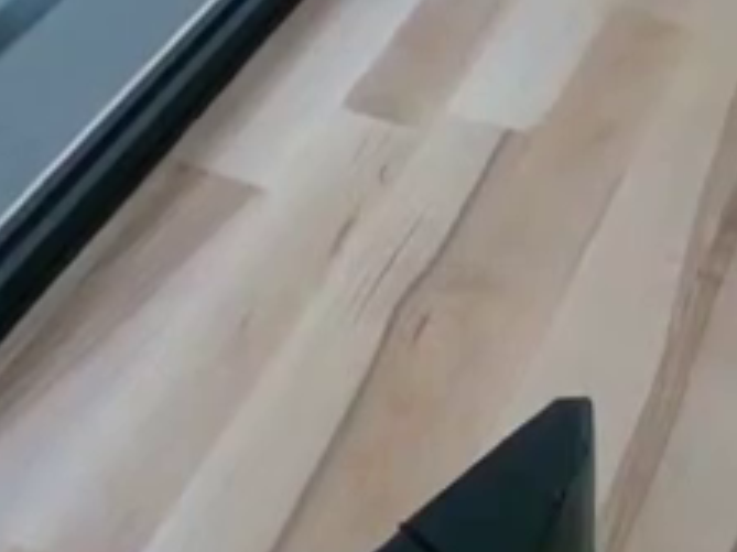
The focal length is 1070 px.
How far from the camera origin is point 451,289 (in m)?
0.413

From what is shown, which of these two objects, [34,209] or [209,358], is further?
[34,209]

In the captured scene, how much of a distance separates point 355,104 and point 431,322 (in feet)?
0.411

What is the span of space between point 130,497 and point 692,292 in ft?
0.687

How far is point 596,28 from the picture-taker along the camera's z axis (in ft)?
1.622

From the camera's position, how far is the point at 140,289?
17.21 inches

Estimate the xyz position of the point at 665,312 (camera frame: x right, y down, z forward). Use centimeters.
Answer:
(11.1, 1.4, 39.0)

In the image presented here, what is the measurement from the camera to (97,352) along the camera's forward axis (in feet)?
1.382

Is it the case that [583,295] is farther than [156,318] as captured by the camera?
No

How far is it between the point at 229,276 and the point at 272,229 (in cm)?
2.6

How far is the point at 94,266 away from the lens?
448mm

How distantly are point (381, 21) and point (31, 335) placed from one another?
0.689ft

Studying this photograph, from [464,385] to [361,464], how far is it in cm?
4.5

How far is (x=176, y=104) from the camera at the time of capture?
1.574ft

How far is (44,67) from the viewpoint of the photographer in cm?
201.9

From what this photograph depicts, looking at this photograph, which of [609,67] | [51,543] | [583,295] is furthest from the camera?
[609,67]

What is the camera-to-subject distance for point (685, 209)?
16.46 inches

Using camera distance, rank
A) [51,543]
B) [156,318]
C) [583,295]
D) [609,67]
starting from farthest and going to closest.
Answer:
[609,67] → [156,318] → [583,295] → [51,543]

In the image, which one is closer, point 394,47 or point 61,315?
point 61,315

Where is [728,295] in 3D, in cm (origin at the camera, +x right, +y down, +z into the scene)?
(13.6, 0.8, 39.0)

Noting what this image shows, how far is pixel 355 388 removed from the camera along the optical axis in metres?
0.393

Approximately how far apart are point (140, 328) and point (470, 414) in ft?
0.425

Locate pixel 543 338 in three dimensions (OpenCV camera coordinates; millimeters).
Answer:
(65, 23, 392)
